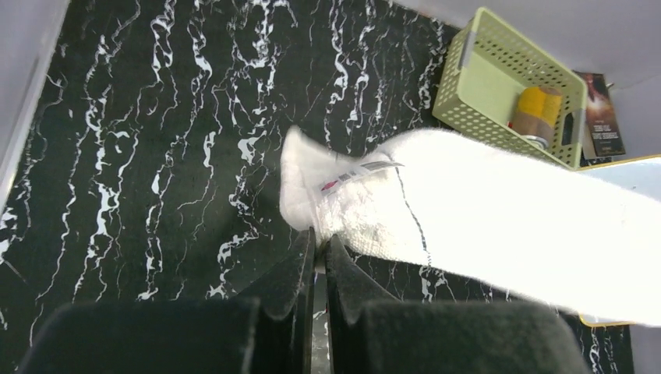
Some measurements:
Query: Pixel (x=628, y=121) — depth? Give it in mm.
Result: 833
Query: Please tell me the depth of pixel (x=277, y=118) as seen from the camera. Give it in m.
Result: 0.514
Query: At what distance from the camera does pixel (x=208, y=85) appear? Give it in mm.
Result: 485
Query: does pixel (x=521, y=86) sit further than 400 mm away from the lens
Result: yes
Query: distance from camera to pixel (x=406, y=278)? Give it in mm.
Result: 545
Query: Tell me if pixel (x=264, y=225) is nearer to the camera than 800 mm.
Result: yes
